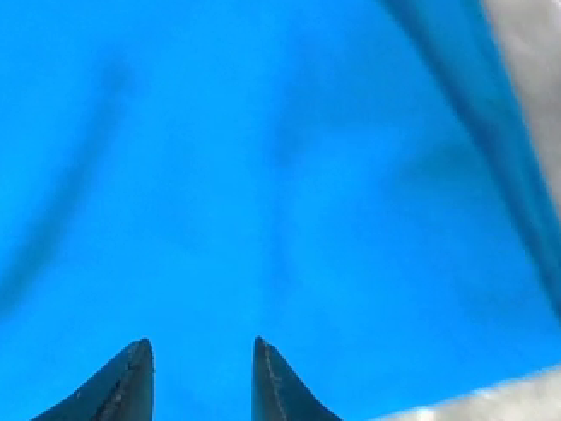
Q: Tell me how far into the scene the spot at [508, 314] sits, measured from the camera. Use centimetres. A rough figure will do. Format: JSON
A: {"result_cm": 20}
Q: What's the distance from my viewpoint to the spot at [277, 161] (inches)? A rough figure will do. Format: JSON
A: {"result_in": 8}
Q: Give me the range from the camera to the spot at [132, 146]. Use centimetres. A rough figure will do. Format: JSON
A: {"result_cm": 21}
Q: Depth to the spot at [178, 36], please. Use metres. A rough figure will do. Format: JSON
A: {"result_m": 0.19}
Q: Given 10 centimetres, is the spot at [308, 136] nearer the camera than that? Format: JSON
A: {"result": false}
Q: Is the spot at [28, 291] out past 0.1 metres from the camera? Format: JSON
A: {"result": true}
